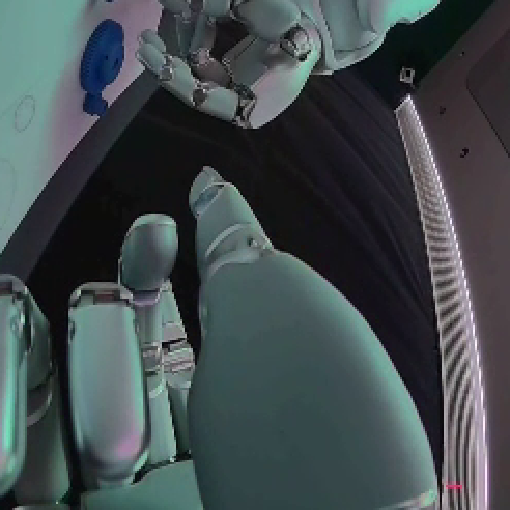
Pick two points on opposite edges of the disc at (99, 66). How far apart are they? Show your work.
Physical size ≈ 5.7 cm
Edge pixels: (89, 92), (117, 23)
Size in pixels = √((117 − 89)² + (92 − 23)²) = 74 px
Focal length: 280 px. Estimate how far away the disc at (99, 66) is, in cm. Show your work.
Depth = focal length × physical size / size in pixels = 280 × 5.7 / 74 = 21.6 cm
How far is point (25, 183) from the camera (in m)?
0.197
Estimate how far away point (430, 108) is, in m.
2.014
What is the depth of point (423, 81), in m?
2.232
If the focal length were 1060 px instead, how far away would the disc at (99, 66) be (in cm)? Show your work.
Depth = focal length × physical size / size in pixels = 1060 × 5.7 / 74 = 81.6 cm
